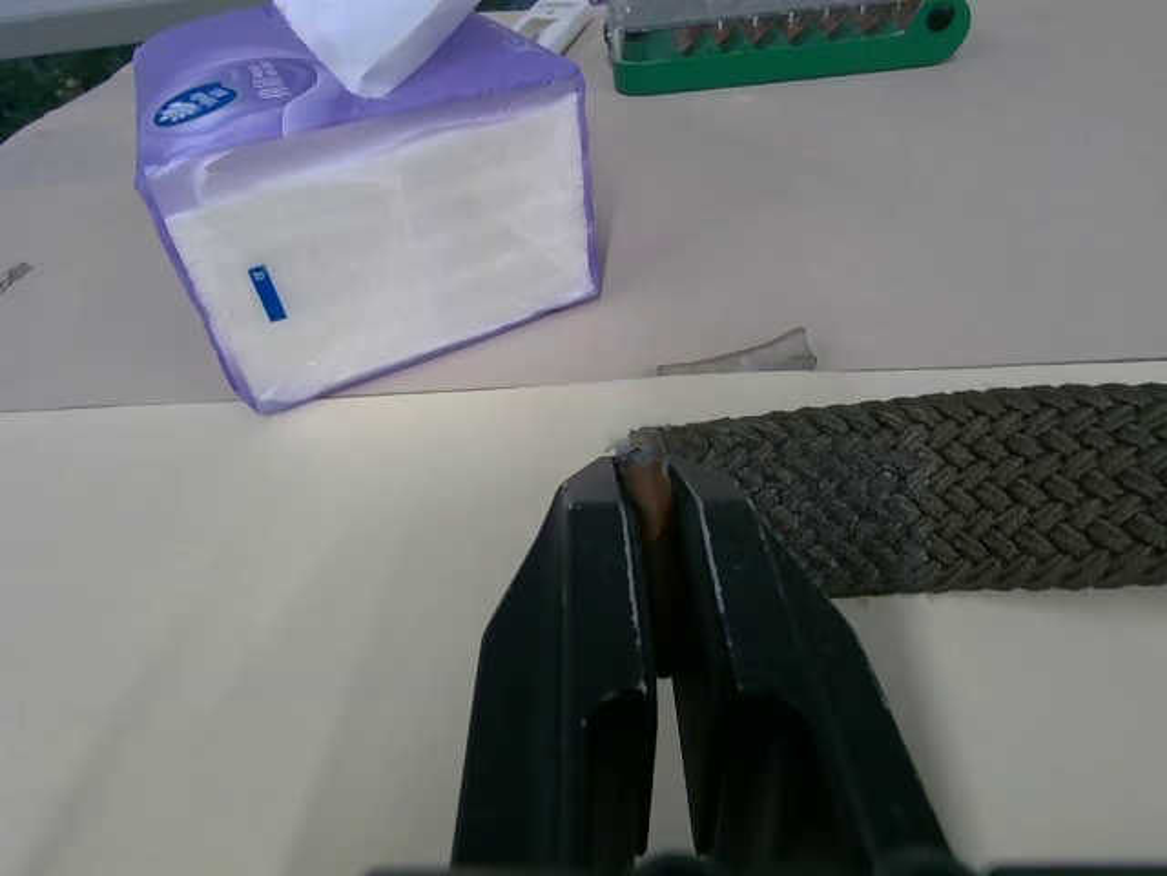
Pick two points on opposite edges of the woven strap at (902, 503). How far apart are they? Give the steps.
Actual span ≈ 3.4 cm
Edges: (899, 399), (905, 591)
Span in the image = √((905 − 899)² + (591 − 399)²) = 192 px
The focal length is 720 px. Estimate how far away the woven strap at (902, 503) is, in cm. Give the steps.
Distance = focal length × actual span / span in the image = 720 × 3.4 / 192 = 12.8 cm
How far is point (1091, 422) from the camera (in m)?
0.119
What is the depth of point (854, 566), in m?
0.116
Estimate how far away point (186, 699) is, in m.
0.118
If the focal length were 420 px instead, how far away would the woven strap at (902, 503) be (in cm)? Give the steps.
Distance = focal length × actual span / span in the image = 420 × 3.4 / 192 = 7.4 cm
